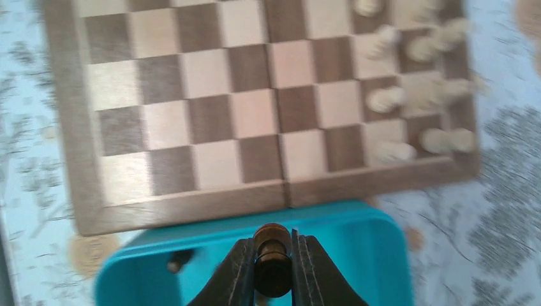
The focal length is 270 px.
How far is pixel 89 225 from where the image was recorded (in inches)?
7.19

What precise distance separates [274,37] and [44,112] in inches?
7.01

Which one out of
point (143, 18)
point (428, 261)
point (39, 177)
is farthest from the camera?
point (428, 261)

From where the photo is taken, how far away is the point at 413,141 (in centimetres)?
19.4

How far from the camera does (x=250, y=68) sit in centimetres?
18.5

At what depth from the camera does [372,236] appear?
0.708 feet

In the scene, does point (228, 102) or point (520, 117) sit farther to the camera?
point (520, 117)

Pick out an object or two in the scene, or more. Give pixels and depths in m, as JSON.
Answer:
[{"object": "teal tray", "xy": [358, 249], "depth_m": 0.217}]

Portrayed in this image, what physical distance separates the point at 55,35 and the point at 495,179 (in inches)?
13.60

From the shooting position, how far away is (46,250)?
8.06 inches

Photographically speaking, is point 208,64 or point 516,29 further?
point 516,29

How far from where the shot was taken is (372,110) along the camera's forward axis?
191 millimetres

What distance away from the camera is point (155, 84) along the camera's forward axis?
0.18m

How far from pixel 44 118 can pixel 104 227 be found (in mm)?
96

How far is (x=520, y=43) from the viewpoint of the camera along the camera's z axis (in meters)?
0.22

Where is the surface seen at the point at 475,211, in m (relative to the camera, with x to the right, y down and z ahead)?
(0.169, 0.047, 0.225)

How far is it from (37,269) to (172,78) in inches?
7.01

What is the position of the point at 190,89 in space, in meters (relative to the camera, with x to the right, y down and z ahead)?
(-0.055, -0.044, 0.183)
